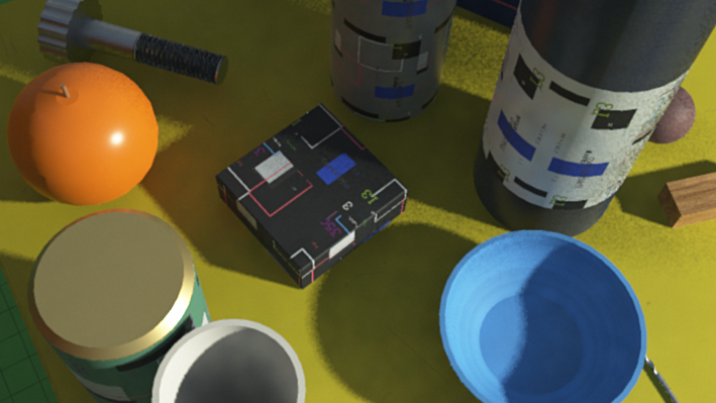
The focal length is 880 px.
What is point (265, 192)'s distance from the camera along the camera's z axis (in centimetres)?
51.4

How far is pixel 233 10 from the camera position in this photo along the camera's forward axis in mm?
614

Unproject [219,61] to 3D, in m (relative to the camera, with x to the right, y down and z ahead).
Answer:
(-0.087, -0.088, 0.552)

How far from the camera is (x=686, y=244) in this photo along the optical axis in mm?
539

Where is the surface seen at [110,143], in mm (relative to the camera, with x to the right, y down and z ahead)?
(-135, -32, 484)

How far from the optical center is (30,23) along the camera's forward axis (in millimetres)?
602

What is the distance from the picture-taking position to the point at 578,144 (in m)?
0.442

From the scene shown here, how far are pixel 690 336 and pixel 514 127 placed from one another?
0.549 feet

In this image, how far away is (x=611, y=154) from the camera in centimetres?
45.0

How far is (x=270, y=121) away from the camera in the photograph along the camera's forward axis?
57.1cm

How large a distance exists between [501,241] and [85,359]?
0.766 ft

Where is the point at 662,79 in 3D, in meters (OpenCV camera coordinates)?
(0.138, -0.055, 0.397)

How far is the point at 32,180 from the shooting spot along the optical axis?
49.3 cm

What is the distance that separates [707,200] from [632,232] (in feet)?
0.159

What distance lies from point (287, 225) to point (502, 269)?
4.99 inches

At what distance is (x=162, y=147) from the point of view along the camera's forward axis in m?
0.559
